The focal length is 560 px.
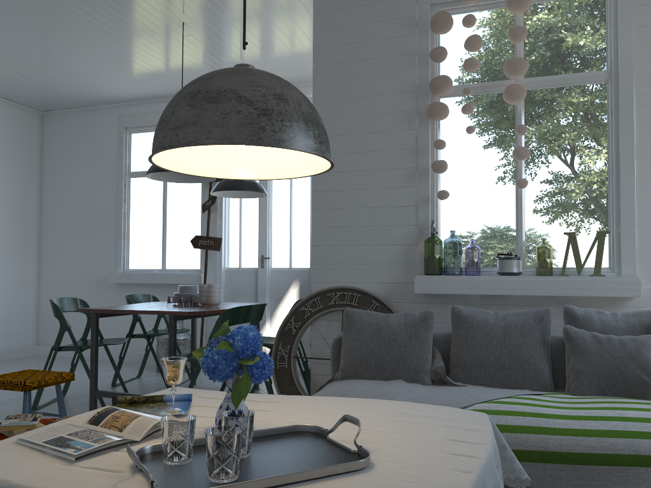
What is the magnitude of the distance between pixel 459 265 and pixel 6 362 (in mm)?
7761

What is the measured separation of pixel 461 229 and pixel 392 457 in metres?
2.90

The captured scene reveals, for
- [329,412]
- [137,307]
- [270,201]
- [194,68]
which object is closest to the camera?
[329,412]

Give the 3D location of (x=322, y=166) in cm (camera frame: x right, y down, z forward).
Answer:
(-1, -31, 199)

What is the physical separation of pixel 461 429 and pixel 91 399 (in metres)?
3.78

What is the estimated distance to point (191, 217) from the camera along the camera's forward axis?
773cm

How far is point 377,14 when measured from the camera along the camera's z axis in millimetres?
4467

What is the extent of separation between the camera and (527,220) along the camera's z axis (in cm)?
412

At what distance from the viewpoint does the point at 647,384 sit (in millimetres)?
3063

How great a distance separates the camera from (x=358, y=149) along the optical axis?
4.48 m

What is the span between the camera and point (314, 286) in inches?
179

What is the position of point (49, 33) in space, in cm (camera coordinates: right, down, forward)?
(-282, -225, 577)

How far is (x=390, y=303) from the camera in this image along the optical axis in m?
4.35

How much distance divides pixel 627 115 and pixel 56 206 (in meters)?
7.59

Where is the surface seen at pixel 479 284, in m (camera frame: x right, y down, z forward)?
(1.09, 0.21, 3.99)

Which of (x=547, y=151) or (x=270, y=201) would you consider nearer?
(x=547, y=151)

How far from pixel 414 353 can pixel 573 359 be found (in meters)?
0.94

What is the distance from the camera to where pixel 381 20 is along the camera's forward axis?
4.45 metres

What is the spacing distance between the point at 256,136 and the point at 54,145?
801 cm

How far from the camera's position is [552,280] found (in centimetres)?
383

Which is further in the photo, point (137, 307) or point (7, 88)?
point (7, 88)

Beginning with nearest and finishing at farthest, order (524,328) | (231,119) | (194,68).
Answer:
(231,119)
(524,328)
(194,68)

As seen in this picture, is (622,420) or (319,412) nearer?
(319,412)
